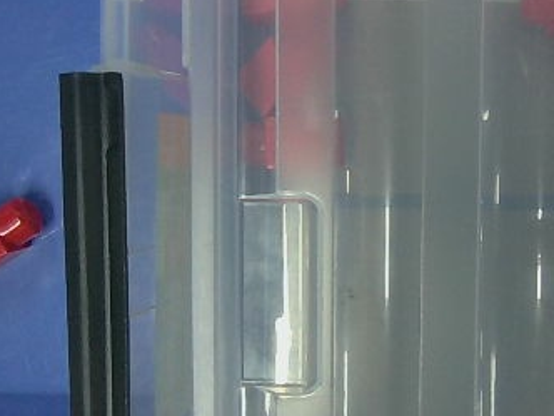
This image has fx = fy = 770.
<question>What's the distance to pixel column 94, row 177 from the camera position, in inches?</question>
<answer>12.5 inches</answer>
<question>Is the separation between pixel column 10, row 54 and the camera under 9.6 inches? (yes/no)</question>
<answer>No</answer>
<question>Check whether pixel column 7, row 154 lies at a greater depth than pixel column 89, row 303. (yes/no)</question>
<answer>Yes</answer>
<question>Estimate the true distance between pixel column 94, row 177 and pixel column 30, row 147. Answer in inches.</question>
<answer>8.3 inches</answer>
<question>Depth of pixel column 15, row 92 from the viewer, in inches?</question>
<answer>20.0 inches</answer>
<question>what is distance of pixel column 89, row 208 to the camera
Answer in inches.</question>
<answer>12.6 inches</answer>
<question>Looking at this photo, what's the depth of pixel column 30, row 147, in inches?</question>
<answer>20.1 inches</answer>
